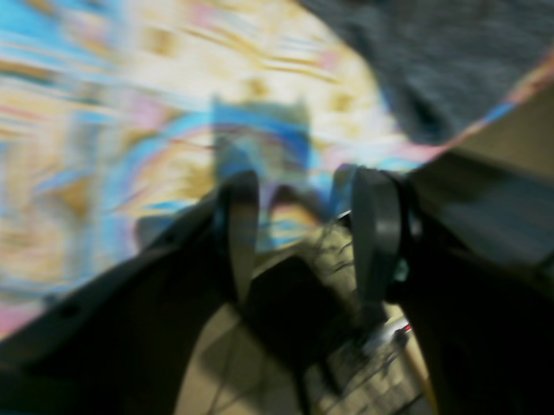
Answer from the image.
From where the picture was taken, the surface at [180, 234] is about 83 mm away.
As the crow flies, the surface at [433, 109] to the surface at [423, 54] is 24 mm.
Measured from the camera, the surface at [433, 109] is 133 mm away.
